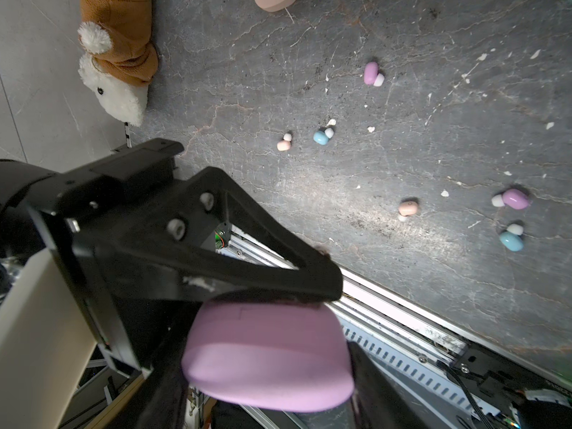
Depth reading at the spot at (419, 289), in m? Roughly is fine. Reply in plain English.
=> The range from the camera to the spot at (419, 289) is 0.35 m.
Need the closer of the spot at (8, 198) and the spot at (3, 324) to the camera. Reply in plain English.
=> Of the spot at (8, 198) and the spot at (3, 324), the shallower in depth is the spot at (3, 324).
What's the distance to the spot at (63, 105) from the camera position, in m? Roughly is fine. Reply in plain English.
=> The estimated depth of the spot at (63, 105) from the camera is 0.49 m.
How far is the spot at (256, 376) from where the picture was taken, in m? Roughly is fine. Reply in plain English.
=> The spot at (256, 376) has a depth from the camera of 0.08 m.
Estimate depth: the spot at (366, 298). [m] Roughly is fine. Reply in plain English.
=> The camera is separated from the spot at (366, 298) by 0.40 m.
Is the spot at (315, 22) less than 0.4 m from the camera? Return a boolean.
=> True
